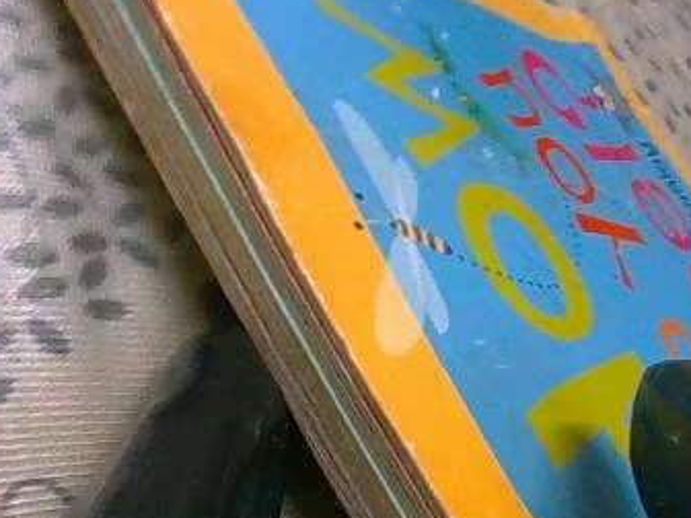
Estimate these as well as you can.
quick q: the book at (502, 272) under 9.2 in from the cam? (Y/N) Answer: Y
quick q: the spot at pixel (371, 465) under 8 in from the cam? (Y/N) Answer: Y
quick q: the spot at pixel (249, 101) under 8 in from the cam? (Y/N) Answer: Y
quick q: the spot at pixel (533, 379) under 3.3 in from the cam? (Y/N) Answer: N
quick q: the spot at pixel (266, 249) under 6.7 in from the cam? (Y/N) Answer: Y
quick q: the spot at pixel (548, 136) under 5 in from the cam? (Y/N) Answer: N
